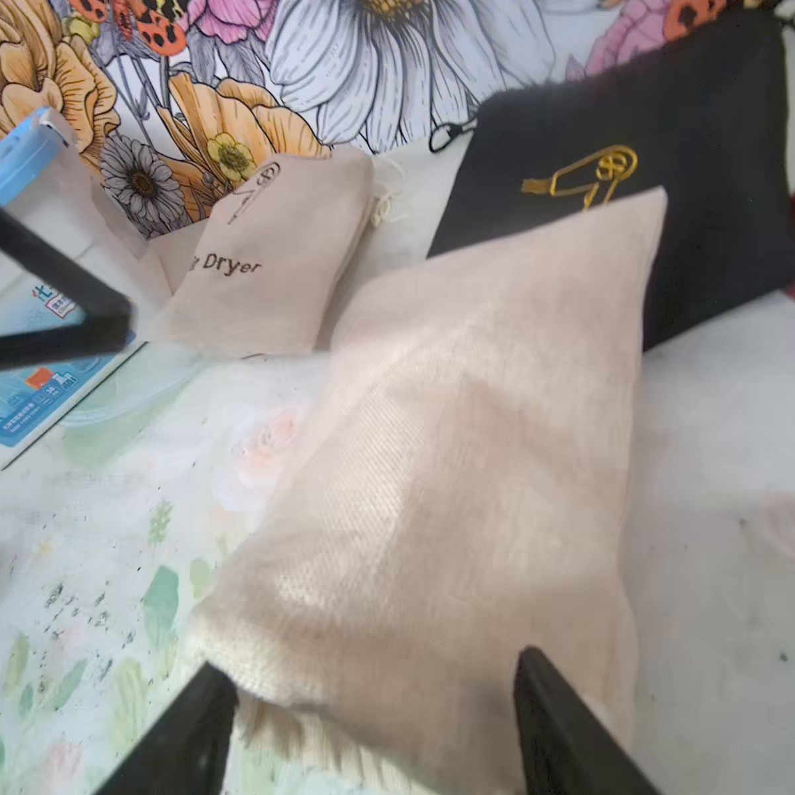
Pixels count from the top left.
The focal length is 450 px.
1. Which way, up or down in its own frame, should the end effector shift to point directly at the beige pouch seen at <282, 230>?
up
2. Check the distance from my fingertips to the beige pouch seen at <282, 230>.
around 318 millimetres
